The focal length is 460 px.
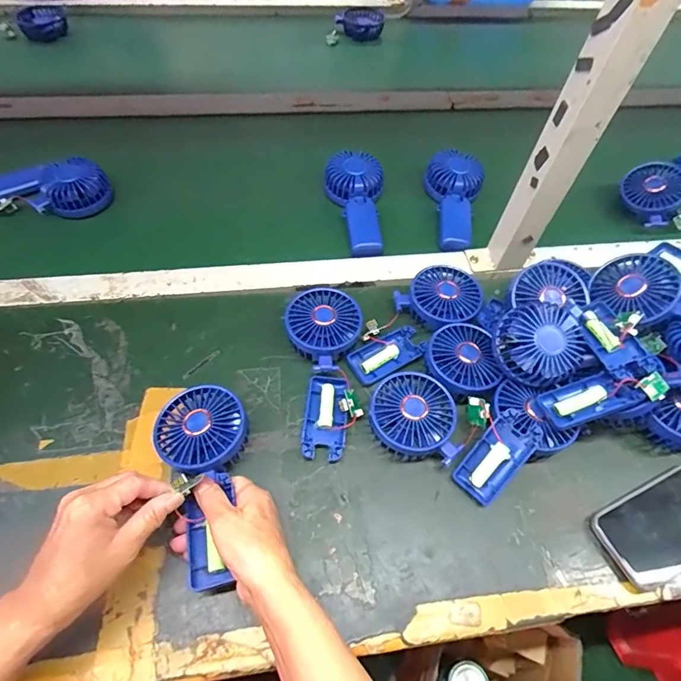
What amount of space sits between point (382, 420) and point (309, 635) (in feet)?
0.662

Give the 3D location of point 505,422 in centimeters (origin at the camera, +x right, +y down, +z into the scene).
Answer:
(16.6, 8.2, 45.9)

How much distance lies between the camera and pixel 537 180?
0.506m

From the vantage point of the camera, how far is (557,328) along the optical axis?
460mm

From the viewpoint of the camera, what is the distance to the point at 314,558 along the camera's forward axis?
1.388 feet

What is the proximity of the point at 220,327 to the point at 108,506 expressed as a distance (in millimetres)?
255

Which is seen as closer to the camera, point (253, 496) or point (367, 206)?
point (253, 496)

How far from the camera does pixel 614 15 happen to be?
14.86 inches

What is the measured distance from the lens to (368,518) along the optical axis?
446 mm

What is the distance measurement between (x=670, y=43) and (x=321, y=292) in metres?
0.983

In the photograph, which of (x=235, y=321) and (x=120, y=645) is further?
(x=235, y=321)

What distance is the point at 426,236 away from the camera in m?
0.811

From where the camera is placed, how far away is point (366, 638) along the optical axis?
39.1 cm

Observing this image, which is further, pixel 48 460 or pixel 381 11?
pixel 381 11

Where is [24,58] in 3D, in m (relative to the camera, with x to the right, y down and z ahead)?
(-0.625, -0.558, 0.901)

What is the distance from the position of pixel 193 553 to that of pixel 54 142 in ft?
2.278

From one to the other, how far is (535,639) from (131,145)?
1061 millimetres

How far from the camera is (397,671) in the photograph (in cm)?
93.2

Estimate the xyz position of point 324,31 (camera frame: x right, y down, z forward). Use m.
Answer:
(-0.033, -0.645, 0.950)

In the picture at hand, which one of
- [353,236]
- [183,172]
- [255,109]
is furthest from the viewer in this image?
[255,109]

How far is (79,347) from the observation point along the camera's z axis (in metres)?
0.523

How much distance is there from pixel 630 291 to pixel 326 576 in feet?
1.410

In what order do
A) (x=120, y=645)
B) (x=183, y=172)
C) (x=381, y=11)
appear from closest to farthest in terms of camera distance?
(x=120, y=645)
(x=183, y=172)
(x=381, y=11)
